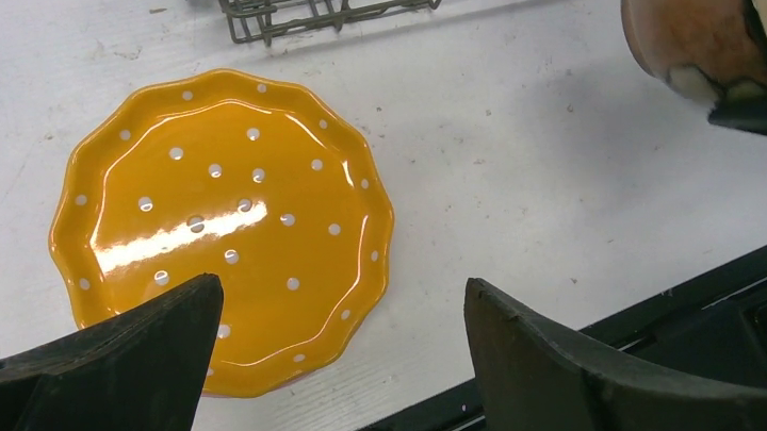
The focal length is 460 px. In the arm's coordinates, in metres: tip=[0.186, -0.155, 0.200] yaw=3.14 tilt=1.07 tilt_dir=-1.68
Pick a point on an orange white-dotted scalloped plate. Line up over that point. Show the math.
Orange white-dotted scalloped plate: pixel (223, 184)
Going straight down, the gripper lands at: (305, 298)
Error right in the image: about -0.054 m
Error up in the image: about 0.070 m
Image right, in the arm's axes = (cos(yaw), sin(yaw)) = (cos(3.14), sin(3.14)) = (-1.000, 0.002)
Image up, in the arm's axes = (-sin(yaw), cos(yaw)) = (-0.002, -1.000)
Move = error right * image right + error up * image up = -0.054 * (-1.000, 0.002) + 0.070 * (-0.002, -1.000) = (0.054, -0.070) m
Goal = tip + move = (0.186, -0.155) + (0.054, -0.070) = (0.240, -0.225) m
Distance to move = sqrt(0.054^2 + (-0.070)^2) = 0.088 m
Already lined up (within 0.02 m)? 0.088 >= 0.02, so no
